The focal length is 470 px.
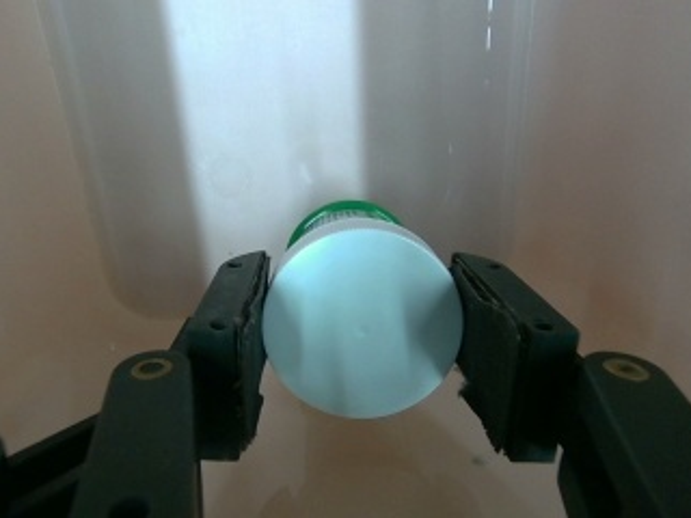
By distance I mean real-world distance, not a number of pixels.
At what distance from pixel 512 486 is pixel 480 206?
13.5 centimetres

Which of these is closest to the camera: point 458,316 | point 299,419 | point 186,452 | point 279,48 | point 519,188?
point 186,452

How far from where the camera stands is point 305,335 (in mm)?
76

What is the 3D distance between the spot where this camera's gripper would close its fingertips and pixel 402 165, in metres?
0.06

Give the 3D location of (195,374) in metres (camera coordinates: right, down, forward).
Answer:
(-0.022, 0.017, 0.068)

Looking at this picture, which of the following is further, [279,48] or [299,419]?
[299,419]

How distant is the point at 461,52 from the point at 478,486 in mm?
180

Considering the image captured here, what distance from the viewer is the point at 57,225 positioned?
0.15 m

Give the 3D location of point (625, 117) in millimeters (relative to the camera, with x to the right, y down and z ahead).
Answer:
(91, -46, 158)

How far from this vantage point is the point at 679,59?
0.502 ft

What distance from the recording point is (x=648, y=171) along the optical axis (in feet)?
0.55

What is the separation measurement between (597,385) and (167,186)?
0.13 m

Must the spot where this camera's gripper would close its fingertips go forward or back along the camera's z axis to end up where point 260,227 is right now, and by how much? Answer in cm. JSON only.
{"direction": "forward", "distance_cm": 4.4}

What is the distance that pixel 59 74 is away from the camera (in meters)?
0.13

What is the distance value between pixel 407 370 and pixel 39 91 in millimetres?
135

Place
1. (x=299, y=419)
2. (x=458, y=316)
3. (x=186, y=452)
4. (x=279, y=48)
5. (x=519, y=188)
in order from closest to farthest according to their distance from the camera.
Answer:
(x=186, y=452)
(x=458, y=316)
(x=279, y=48)
(x=519, y=188)
(x=299, y=419)

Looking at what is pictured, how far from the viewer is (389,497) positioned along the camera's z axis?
8.27 inches

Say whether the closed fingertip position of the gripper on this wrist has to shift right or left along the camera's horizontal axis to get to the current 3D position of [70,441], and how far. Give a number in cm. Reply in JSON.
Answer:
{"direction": "left", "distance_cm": 3.9}

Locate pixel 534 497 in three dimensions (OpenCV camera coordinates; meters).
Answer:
(0.086, 0.109, 0.219)

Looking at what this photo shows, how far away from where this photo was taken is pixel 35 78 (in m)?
0.13

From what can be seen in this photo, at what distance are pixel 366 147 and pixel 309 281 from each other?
0.09 meters

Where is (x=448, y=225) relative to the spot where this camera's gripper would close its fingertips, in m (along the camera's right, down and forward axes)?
(0.033, -0.018, 0.051)

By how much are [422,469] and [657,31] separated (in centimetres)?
18.2

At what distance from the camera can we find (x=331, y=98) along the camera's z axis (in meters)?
0.14

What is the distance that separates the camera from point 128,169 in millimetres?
146

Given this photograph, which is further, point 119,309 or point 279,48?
point 119,309
